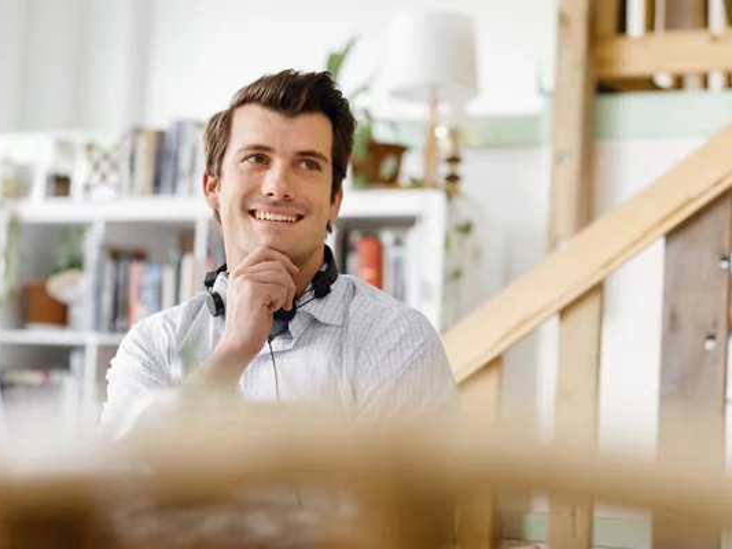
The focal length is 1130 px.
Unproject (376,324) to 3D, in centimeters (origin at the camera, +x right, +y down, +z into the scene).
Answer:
(1, 5, 107)

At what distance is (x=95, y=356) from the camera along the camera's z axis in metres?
3.70

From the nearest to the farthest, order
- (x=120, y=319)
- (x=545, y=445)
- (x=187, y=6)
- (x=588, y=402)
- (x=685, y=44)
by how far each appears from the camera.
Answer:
1. (x=545, y=445)
2. (x=588, y=402)
3. (x=685, y=44)
4. (x=120, y=319)
5. (x=187, y=6)

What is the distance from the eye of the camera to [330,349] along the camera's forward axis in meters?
1.05

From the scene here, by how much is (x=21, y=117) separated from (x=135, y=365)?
388 cm

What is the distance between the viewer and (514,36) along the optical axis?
419 centimetres

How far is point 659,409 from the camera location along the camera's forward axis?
161cm

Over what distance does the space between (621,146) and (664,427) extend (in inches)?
62.0

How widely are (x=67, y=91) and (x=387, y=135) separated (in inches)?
60.2

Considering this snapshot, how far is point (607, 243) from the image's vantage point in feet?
5.50

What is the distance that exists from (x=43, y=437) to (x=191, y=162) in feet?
11.5

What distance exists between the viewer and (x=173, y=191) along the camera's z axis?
374 cm

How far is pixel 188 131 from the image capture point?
3774 millimetres

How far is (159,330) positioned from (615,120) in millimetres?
2144

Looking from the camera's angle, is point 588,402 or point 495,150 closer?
point 588,402

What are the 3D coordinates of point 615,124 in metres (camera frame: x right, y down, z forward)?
(0.67, -0.40, 3.00)

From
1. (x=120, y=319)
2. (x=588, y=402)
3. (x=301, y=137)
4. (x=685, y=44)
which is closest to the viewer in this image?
(x=301, y=137)

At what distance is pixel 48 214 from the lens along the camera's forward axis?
380cm

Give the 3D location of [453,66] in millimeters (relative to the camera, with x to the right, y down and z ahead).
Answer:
(263, -623, 3369)

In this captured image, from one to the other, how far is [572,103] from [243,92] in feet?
6.52

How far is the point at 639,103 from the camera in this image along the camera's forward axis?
2951 mm

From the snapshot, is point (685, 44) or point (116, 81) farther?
point (116, 81)

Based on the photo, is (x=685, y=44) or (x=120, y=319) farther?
(x=120, y=319)
